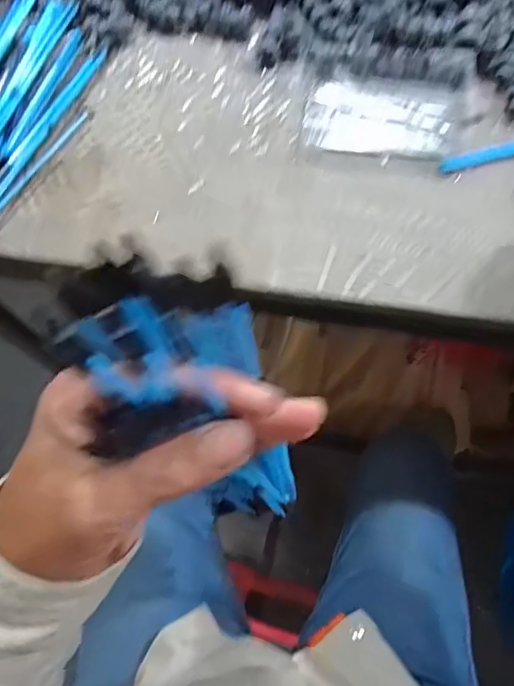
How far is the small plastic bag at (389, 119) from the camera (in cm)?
43.4
